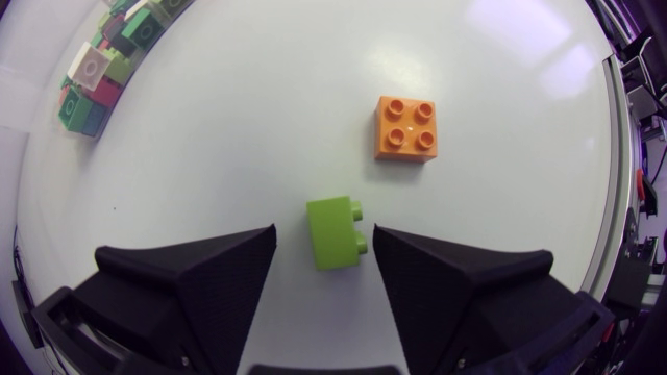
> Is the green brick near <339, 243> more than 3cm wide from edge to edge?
no
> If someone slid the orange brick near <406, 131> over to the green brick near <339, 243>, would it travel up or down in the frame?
down
